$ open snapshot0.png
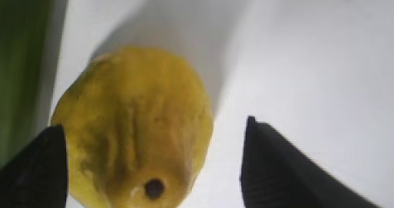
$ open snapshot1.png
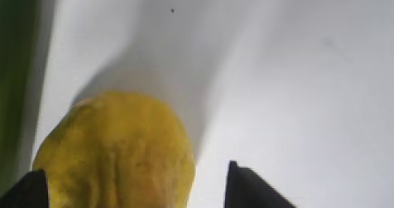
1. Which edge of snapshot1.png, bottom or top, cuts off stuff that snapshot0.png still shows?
bottom
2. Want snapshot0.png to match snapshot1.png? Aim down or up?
up
